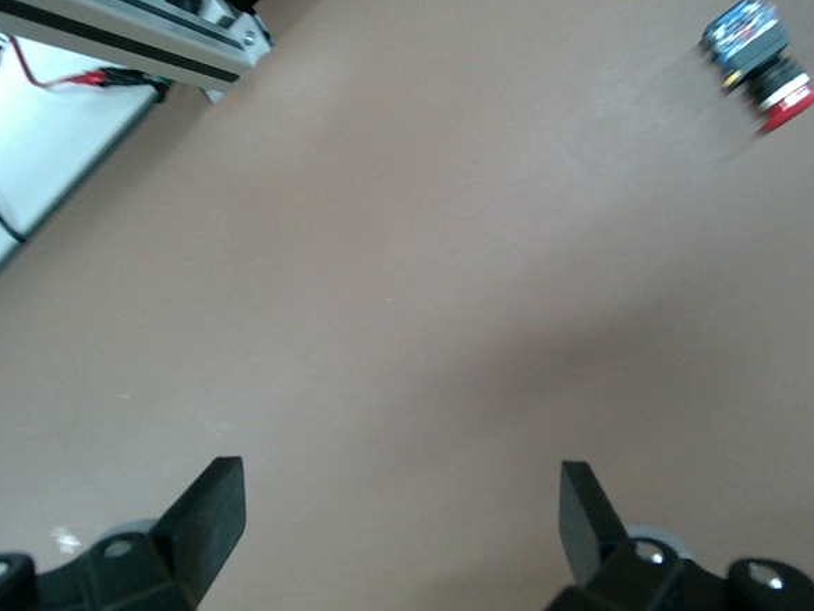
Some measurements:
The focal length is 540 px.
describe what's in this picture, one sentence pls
A view past two black gripper fingers onto a plain beige-grey surface, with a metal rail and a pale panel with a red cable at the upper left and a small dark device with a red end at the upper right.
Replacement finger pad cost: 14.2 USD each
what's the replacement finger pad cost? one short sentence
The replacement finger pad costs 14.2 USD each.
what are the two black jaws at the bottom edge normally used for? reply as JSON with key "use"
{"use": "gripping and holding objects"}
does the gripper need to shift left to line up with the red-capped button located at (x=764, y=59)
no
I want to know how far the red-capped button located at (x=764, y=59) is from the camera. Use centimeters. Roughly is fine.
33 centimetres
